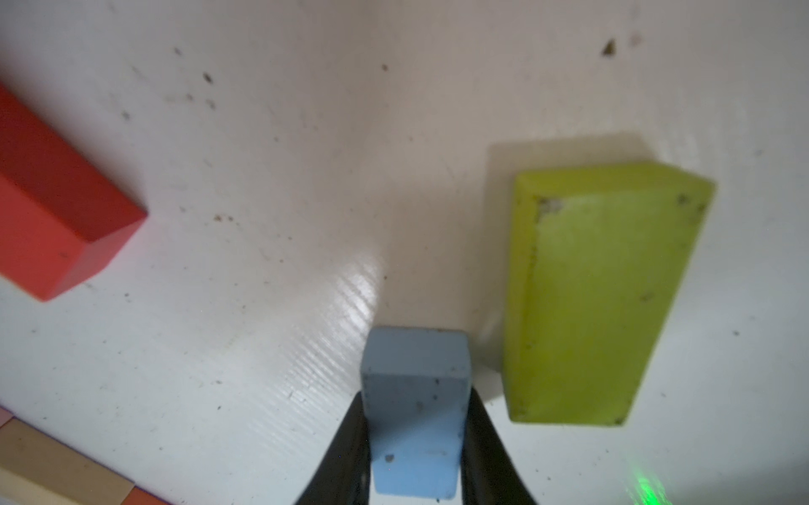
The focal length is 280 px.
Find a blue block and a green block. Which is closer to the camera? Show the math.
Blue block: at (417, 363), depth: about 7.6 cm
Green block: at (605, 225), depth: about 5.2 cm
Comparison: 5.2 < 7.6
Closer: green block
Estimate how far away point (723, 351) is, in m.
0.082
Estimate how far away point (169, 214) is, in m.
0.074
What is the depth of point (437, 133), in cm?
6.2
